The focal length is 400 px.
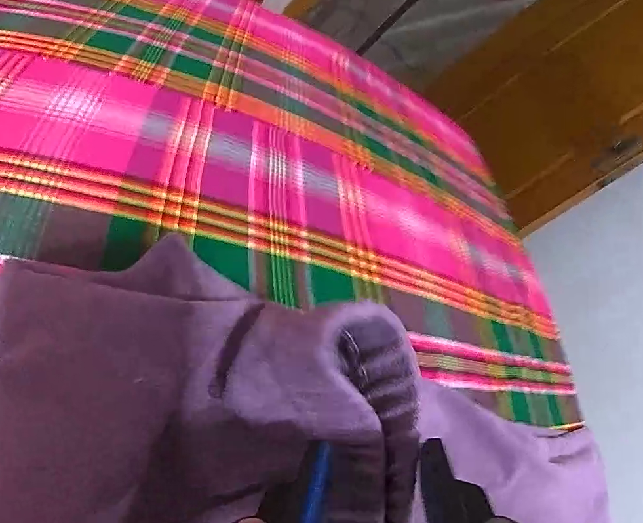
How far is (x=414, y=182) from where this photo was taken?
42.0 centimetres

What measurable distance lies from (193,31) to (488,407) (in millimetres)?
444

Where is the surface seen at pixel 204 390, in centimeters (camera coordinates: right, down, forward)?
(-4.7, 4.9, 14.8)

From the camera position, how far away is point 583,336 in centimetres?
111.6

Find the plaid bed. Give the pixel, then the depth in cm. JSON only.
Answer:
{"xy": [131, 133], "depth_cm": 23.2}

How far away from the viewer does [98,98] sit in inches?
9.11

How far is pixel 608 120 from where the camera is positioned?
0.926m

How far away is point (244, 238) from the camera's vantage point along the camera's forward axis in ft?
0.786

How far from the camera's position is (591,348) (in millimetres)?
1076

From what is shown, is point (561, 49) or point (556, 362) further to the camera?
point (561, 49)

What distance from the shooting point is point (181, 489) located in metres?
0.131

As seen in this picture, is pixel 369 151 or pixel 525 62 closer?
pixel 369 151

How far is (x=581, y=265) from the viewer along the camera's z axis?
1.197 meters

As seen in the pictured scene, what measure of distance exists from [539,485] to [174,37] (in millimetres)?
487

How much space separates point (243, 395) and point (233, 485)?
36 millimetres

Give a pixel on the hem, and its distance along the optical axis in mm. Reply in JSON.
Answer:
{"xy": [380, 369], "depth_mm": 121}

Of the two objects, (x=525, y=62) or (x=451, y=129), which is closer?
(x=451, y=129)

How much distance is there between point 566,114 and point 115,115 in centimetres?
129.9

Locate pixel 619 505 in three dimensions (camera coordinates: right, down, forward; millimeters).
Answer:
(899, 702, 801)
